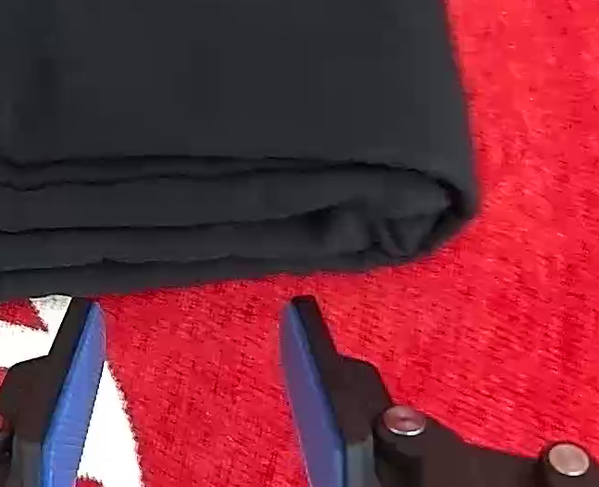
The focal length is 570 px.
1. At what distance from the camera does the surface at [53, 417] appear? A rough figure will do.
8 cm.
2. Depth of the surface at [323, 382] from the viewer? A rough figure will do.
9 cm.
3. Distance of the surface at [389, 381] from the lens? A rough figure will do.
19 cm.
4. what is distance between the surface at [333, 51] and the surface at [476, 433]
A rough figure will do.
13 cm.
